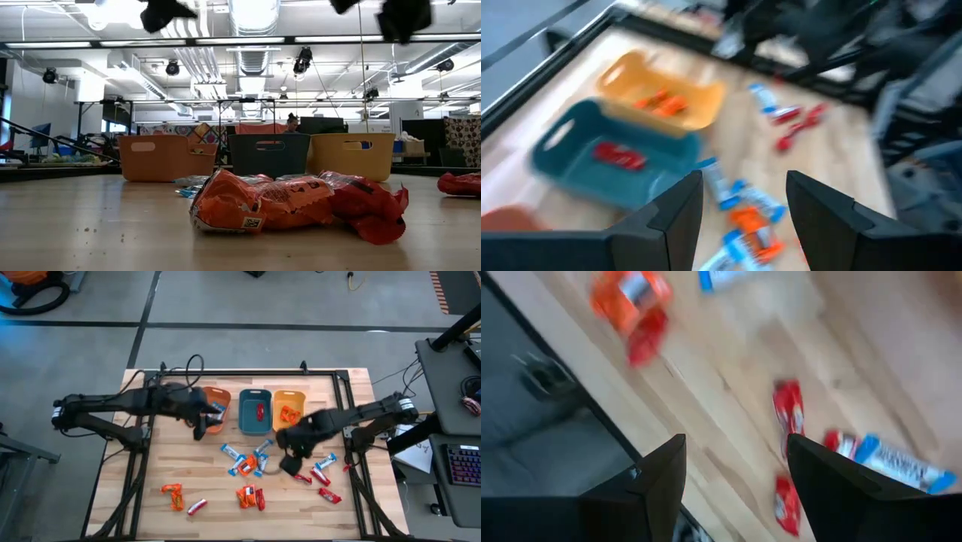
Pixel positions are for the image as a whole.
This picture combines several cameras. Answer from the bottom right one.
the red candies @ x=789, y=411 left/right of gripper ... Right.
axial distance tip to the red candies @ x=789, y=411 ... 15 centimeters.
